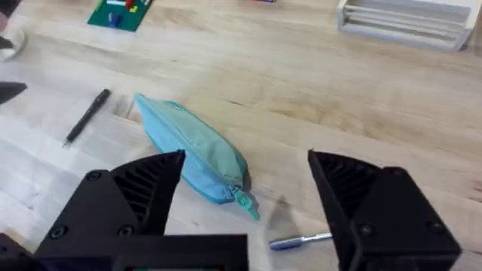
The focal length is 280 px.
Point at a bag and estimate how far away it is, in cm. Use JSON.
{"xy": [191, 156], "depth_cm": 36.7}
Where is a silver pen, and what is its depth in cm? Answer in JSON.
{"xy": [302, 241], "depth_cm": 37.4}
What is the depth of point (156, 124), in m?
0.40
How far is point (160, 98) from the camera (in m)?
0.54
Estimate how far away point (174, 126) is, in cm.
39.2
